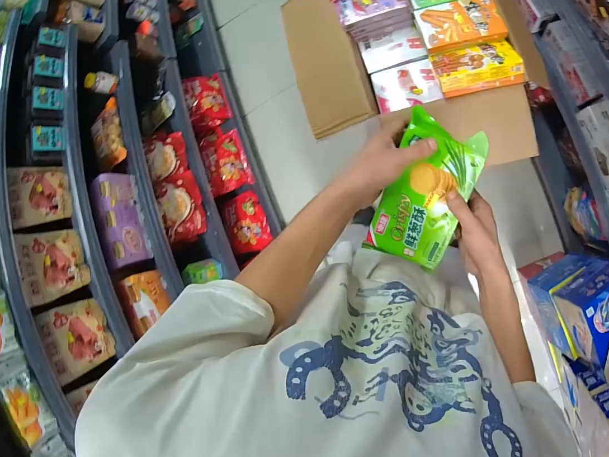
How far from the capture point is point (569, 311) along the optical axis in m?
0.67

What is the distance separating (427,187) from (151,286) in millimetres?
762

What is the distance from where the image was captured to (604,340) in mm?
576

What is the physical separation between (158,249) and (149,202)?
14.3 centimetres

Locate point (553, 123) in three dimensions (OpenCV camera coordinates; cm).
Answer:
(88.9, -41.6, 98.7)

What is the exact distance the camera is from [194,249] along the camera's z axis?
1.17m

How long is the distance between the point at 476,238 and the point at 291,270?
223 millimetres

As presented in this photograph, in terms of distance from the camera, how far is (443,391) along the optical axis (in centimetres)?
25.0

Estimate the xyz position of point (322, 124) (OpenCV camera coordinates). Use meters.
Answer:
(0.031, -0.217, 0.699)

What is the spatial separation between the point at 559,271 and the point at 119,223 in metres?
1.29

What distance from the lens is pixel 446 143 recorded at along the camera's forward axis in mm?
372

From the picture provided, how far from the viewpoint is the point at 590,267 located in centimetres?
70.8

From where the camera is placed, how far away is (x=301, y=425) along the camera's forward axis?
18.3 cm

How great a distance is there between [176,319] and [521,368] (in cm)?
41.4

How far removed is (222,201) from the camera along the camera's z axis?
4.993ft

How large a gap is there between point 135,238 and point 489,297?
87.9 centimetres

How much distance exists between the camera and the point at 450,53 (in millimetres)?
552

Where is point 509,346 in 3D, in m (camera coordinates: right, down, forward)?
(0.251, 0.148, 0.356)
